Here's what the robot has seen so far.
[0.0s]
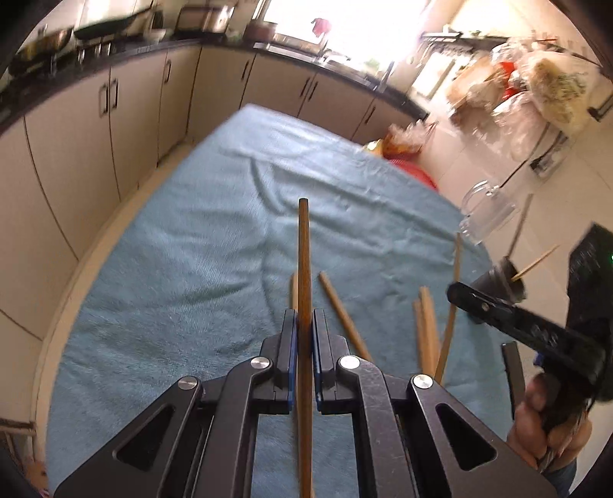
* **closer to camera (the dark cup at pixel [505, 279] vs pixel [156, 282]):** pixel [156, 282]
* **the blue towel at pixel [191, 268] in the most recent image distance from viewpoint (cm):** 19.4
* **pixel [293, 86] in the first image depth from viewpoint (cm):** 110.9
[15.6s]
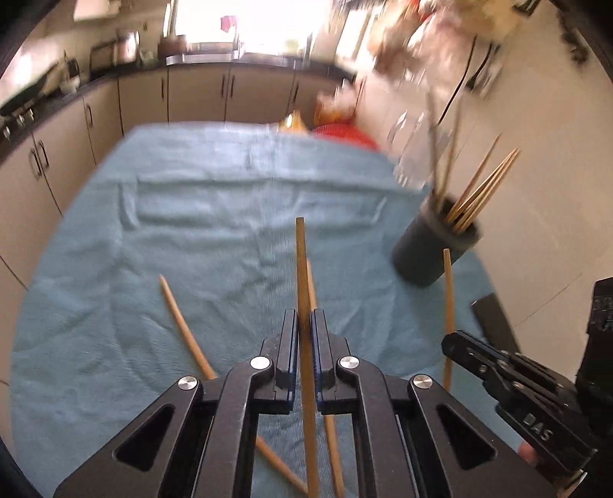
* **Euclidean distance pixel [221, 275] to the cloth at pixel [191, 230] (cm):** 7.3
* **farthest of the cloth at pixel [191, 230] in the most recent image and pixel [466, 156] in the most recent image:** pixel [466, 156] in the most recent image
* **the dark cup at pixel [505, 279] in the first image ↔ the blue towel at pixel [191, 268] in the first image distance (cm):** 40.6
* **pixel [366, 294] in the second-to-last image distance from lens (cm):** 25.6
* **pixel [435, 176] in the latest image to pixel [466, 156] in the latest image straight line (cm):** 43.3
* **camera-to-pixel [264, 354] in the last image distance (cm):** 9.2
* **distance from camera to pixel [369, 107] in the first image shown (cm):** 116.5
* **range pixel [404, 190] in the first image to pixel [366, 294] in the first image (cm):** 31.5
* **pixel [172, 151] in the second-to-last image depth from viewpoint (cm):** 130.4
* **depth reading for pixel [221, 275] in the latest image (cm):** 22.3
